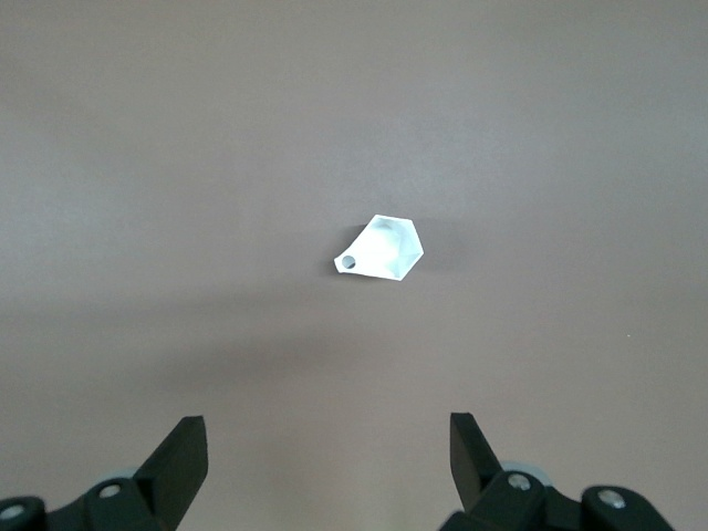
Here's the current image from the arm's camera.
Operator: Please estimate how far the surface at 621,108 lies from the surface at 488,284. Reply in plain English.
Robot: The Euclidean distance from the surface at 621,108 to the surface at 488,284 measures 315 mm.
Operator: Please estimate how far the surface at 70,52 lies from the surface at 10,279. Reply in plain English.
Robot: The Euclidean distance from the surface at 70,52 to the surface at 10,279 measures 342 mm.
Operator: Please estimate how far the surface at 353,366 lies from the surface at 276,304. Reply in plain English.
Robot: The Euclidean distance from the surface at 353,366 to the surface at 276,304 measures 151 mm.
